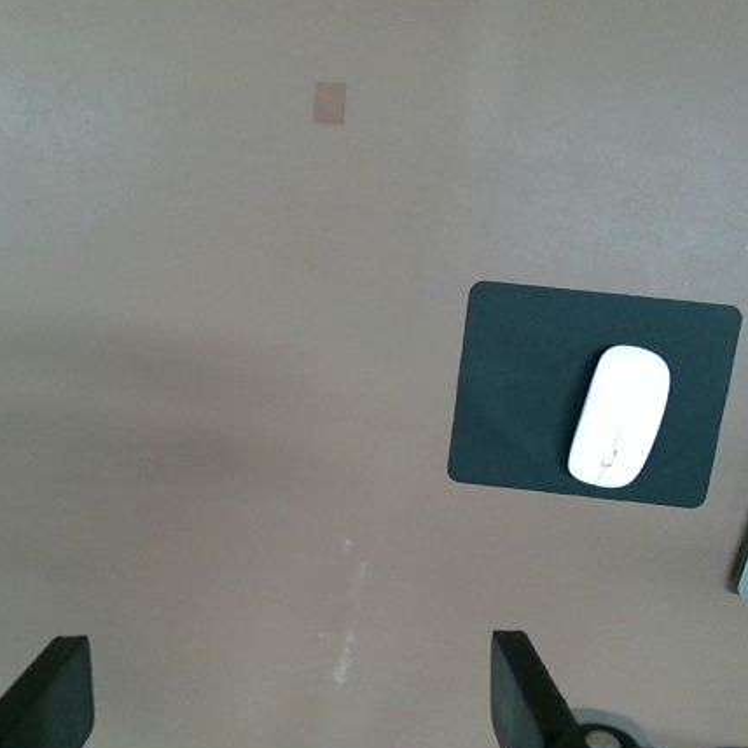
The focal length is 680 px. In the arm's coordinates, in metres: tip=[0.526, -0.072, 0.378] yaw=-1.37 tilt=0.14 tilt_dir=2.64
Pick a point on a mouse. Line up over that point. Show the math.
Mouse: at (630, 390)
Spot straight below the gripper: (368, 372)
Error right in the picture ≈ 0.197 m
Error up in the picture ≈ -0.011 m
Picture right, in the arm's axes = (cos(yaw), sin(yaw)) = (cos(-1.37), sin(-1.37)) = (0.199, -0.980)
Picture up, in the arm's axes = (-sin(yaw), cos(yaw)) = (0.980, 0.199)
Move = error right × picture right + error up × picture up = 0.197 × (0.199, -0.980) + (-0.011) × (0.980, 0.199) = (0.028, -0.195) m
Goal = tip + move = (0.526, -0.072) + (0.028, -0.195) = (0.554, -0.267) m
Length of the move = √(0.028² + (-0.195)²) = 0.197 m
Lined up to begin with (within 0.02 m)? 0.197 ≥ 0.02, so no
